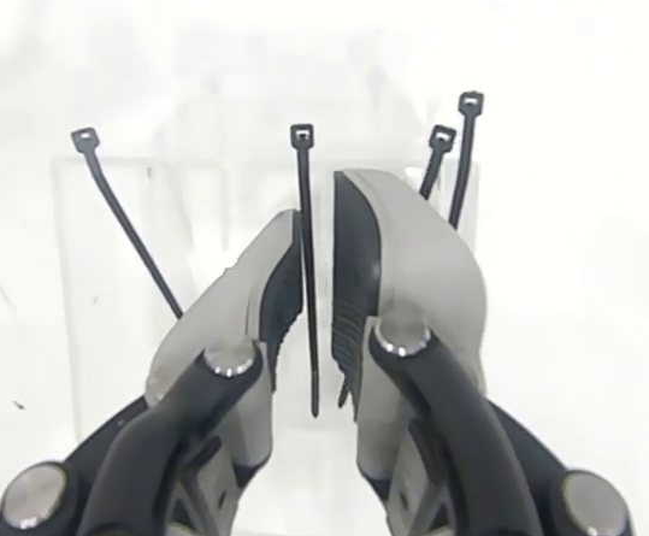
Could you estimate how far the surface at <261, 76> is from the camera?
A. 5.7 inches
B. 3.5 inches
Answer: A
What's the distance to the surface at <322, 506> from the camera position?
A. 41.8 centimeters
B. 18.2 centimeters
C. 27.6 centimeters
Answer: B
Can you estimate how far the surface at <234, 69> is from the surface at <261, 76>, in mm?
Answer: 8 millimeters.
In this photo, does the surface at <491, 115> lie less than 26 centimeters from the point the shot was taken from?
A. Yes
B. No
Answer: A
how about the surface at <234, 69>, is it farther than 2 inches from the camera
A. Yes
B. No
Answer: A
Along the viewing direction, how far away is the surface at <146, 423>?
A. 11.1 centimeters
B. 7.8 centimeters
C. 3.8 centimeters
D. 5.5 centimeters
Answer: B
